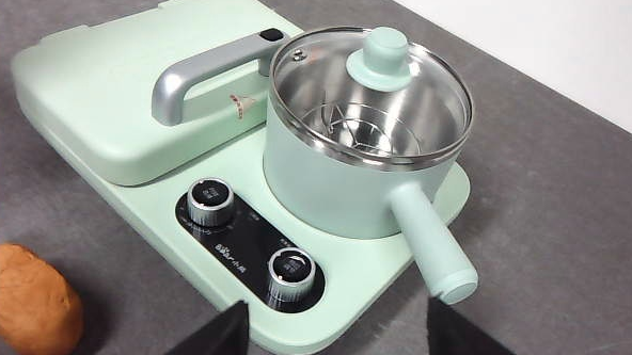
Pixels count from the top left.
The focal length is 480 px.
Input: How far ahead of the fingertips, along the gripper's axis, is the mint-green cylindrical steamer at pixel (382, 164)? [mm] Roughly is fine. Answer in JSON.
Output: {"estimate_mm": 202}
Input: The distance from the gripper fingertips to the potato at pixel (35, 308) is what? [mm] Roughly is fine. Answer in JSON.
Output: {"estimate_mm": 268}
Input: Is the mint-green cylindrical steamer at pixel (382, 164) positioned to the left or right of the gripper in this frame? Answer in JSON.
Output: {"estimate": "right"}
